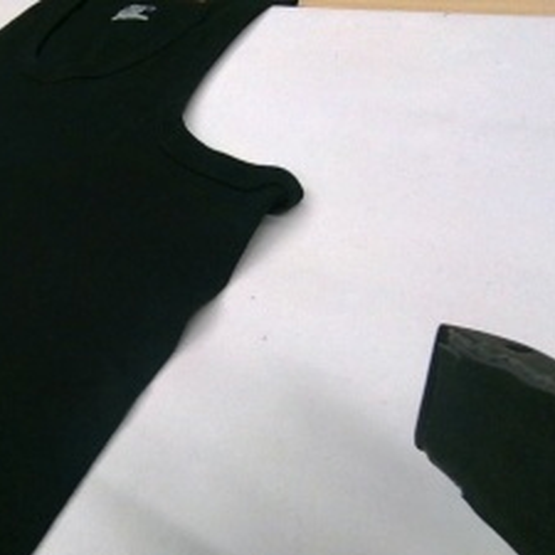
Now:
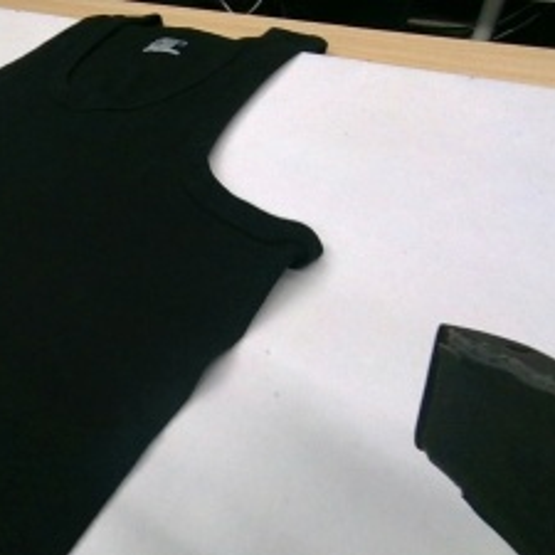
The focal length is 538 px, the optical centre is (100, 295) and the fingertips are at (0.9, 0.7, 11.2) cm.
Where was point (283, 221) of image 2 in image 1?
[261, 168]
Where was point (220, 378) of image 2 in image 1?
[205, 326]
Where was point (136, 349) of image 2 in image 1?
[118, 306]
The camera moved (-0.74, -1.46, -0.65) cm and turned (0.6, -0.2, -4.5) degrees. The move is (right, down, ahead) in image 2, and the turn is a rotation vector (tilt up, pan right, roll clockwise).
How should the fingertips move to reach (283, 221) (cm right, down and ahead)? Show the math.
Same point in image 1: (261, 168)
Lens distortion: small
Corrected for the turn = (261, 168) rotated by (-0.6, 0.2, 4.5) degrees = (272, 187)
Disparity in y = 187 - 221 = -34 px
Pixels from centre = 187 - 295 = -108 px
Depth = (focal length · move down - pixels from centre · move ahead) / disparity = (538 · (-1.46) - (-108) · (-0.65)) / (-34) = (-785.48 - 70.2) / (-34) = -855.68 / (-34) = 25.2 cm
Right of the camera = (x - centre x) · depth / focal length = (283 - 100) · 25.2 / 538 = 8.6 cm
Down from the camera = (y - centre y) · depth / focal length = (221 - 295) · 25.2 / 538 = -3.5 cm
From the fingertips = (right, down, depth) - fingertips = (8.6, -3.5, 25.2) - (0.9, 0.7, 11.2) = (7.7, -4.2, 14.0) cm
Would the fingertips close on that exact spot? no
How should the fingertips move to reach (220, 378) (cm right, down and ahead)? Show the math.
Same point in image 1: (205, 326)
Lens distortion: small
Corrected for the turn = (205, 326) rotated by (-0.6, 0.2, 4.5) degrees = (204, 340)
Disparity in y = 340 - 378 = -38 px
Pixels from centre = 340 - 295 = 45 px
Depth = (focal length · move down - pixels from centre · move ahead) / disparity = (538 · (-1.46) - 45 · (-0.65)) / (-38) = (-785.48 - (-29.25)) / (-38) = -756.23 / (-38) = 19.9 cm
Right of the camera = (x - centre x) · depth / focal length = (220 - 100) · 19.9 / 538 = 4.4 cm
Down from the camera = (y - centre y) · depth / focal length = (378 - 295) · 19.9 / 538 = 3.1 cm
From the fingertips = (right, down, depth) - fingertips = (4.4, 3.1, 19.9) - (0.9, 0.7, 11.2) = (3.5, 2.4, 8.7) cm
Would the fingertips close on that exact spot? no
